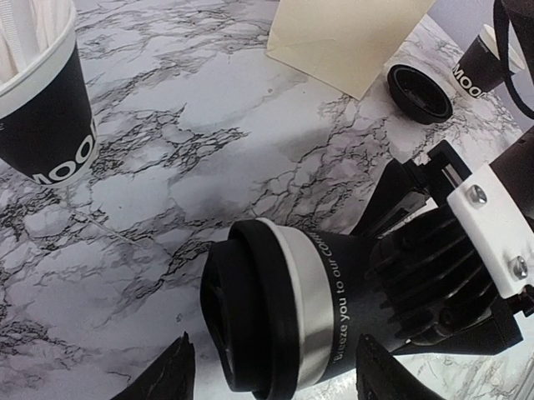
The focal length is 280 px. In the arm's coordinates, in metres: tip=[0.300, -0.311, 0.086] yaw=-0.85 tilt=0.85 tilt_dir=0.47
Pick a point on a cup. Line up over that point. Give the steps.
Cup: pixel (47, 124)
Going straight down, the gripper lands at: (275, 351)
Gap right in the picture ≈ -0.115 m
Gap up in the picture ≈ 0.093 m
Picture right, in the arm's axes = (cos(yaw), sin(yaw)) = (cos(-0.85), sin(-0.85)) = (0.660, -0.751)
Picture up, in the arm's axes = (-sin(yaw), cos(yaw)) = (0.751, 0.660)
Move = gap right × picture right + gap up × picture up = -0.115 × (0.660, -0.751) + 0.093 × (0.751, 0.660) = (-0.006, 0.148) m
Goal = tip + move = (0.300, -0.311) + (-0.006, 0.148) = (0.294, -0.163) m
Length of the move = √((-0.006)² + 0.148²) = 0.148 m
Lined up already (within 0.02 m)? 0.148 ≥ 0.02, so no
